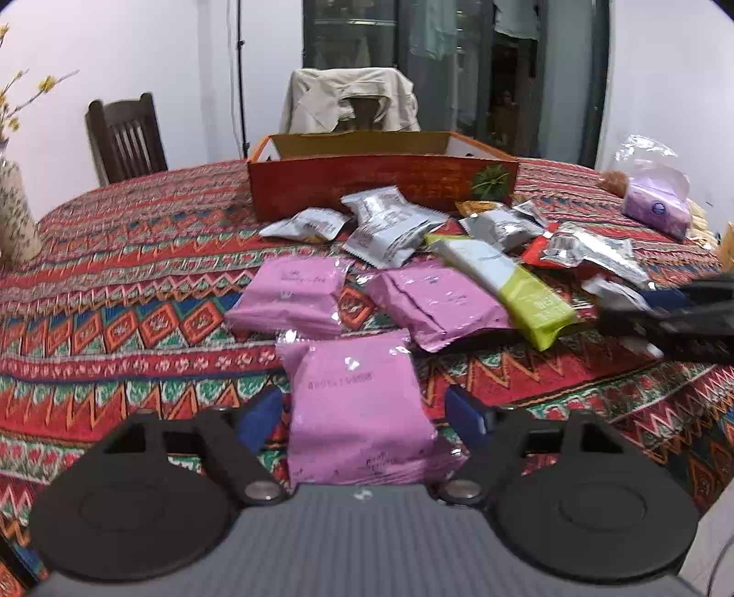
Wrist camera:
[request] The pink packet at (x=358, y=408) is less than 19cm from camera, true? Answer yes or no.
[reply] yes
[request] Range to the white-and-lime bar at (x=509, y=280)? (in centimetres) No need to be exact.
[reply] Estimated at 23cm.
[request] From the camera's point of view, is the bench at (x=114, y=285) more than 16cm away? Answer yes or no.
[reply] yes
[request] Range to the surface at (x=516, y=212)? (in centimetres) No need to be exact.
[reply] Depth: 33cm.
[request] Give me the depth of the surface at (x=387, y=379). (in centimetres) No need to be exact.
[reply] It's roughly 14cm from the lens.
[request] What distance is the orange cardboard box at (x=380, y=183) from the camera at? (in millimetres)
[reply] Maybe 361mm.
